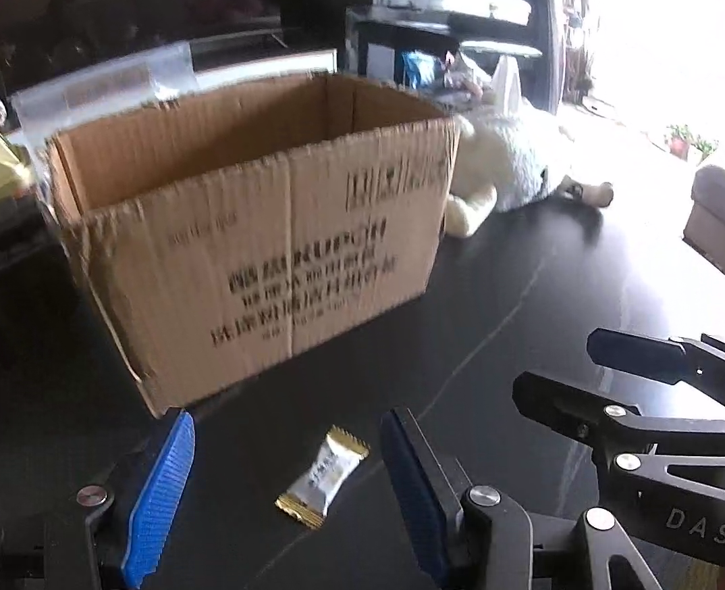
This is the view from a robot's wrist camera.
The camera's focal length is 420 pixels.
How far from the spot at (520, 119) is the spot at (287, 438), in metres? About 0.429 metres.
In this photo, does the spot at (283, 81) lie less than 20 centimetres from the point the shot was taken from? No.
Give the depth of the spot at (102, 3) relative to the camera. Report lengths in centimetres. About 98.3 centimetres.
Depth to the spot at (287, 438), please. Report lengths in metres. About 0.237 metres.
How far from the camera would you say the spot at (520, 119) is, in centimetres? About 43.9 centimetres.
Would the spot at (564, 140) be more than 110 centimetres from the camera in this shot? No.
